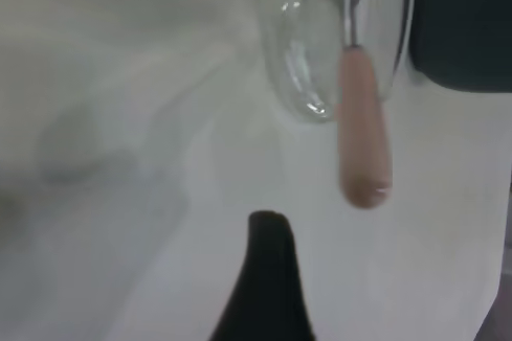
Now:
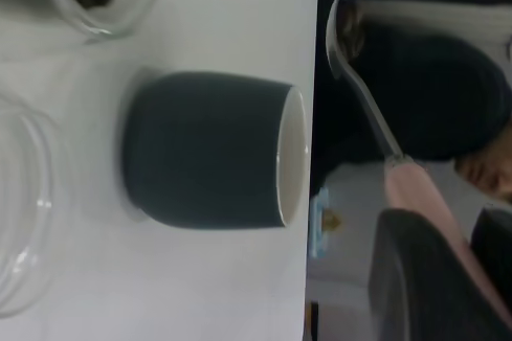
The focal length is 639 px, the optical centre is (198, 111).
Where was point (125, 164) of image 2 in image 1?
[415, 9]
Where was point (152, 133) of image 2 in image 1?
out of view
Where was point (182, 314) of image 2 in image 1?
[432, 201]
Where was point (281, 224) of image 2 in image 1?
out of view
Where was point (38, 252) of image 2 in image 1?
hidden
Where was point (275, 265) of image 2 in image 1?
[491, 192]
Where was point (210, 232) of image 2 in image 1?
[454, 127]
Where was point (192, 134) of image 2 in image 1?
out of view
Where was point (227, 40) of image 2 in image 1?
out of view
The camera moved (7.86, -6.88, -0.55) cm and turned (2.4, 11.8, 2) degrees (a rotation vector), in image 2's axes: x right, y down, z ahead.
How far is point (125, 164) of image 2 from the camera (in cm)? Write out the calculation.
In image 1: (415, 9)
Lens distortion: small
Without the rotation = (415, 9) rotated by (-2.4, -11.8, -2) degrees = (272, 35)
Parallax in x = 272 - 125 = 147 px
Pixels from centre = 272 - 198 = 74 px
Depth = (focal length × move right - pixels from centre × move ahead) / parallax = (639 × 7.86 - 74 × (-0.55)) / 147 = (5022.54 - (-40.7)) / 147 = 5063.24 / 147 = 34.4 cm
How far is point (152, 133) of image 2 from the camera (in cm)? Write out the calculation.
In image 1: out of view, so can't triangulate
Depth ≈ 33.9 cm
